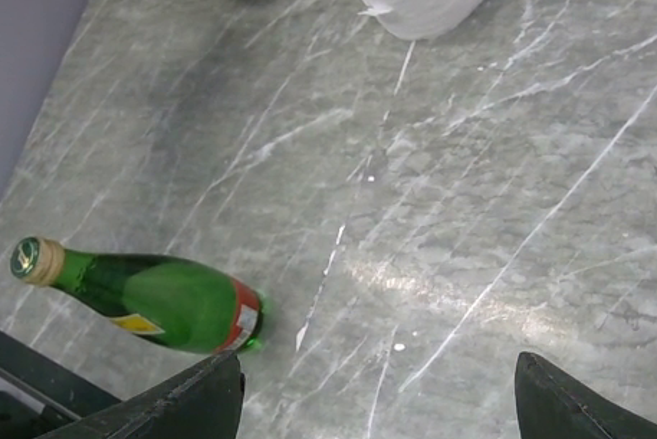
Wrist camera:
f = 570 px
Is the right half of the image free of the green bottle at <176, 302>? yes
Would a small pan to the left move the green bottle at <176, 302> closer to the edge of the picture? no
